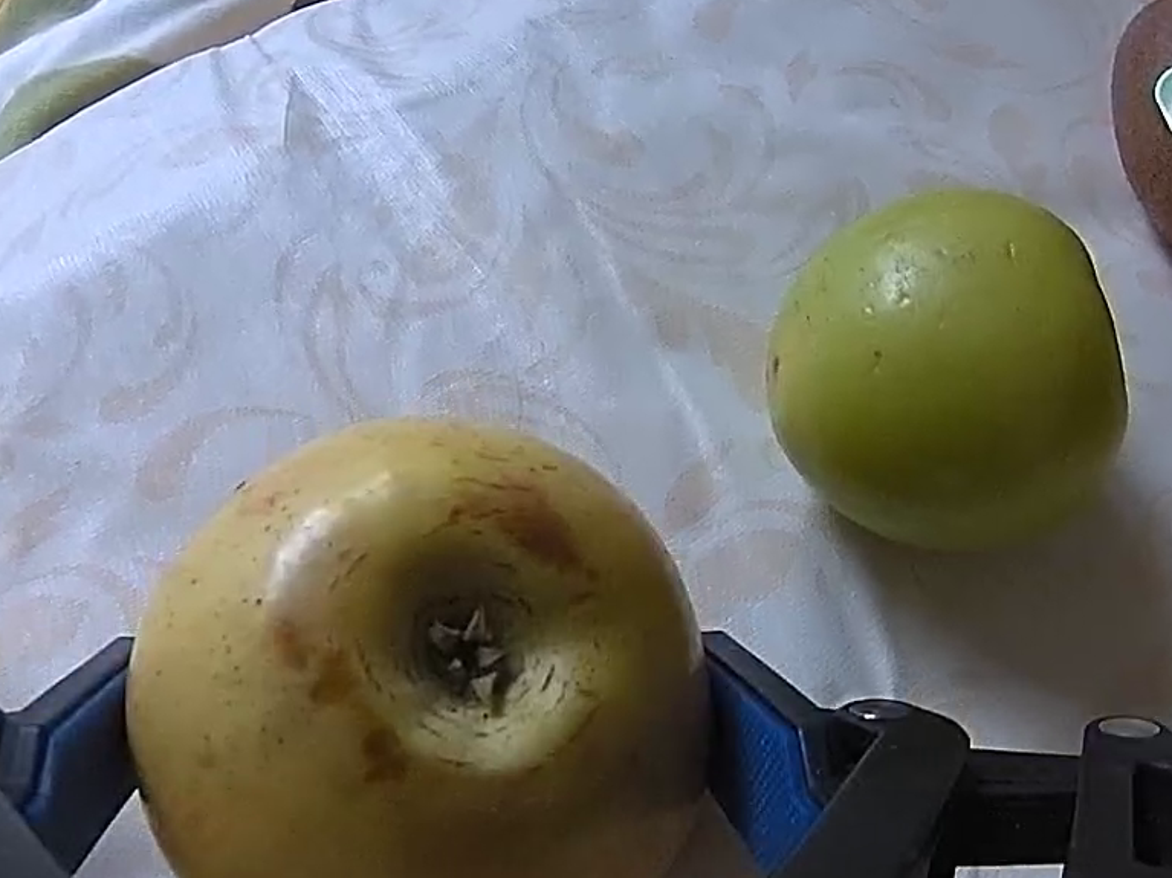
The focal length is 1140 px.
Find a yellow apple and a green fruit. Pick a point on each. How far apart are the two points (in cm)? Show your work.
Yellow apple: pixel (416, 680), depth ~ 10.8 cm
Green fruit: pixel (942, 348), depth ~ 13.5 cm
Gap in the image plane ~ 7.5 cm
Depth gap = 13.5 - 10.8 = 2.7 cm
Straight-line distance = sqrt(gap in the image plane**2 + depth gap**2) = sqrt(7.5**2 + 2.7**2) = 8.0 cm
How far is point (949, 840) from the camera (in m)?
0.09
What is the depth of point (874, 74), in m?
0.22
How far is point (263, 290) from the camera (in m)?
0.20
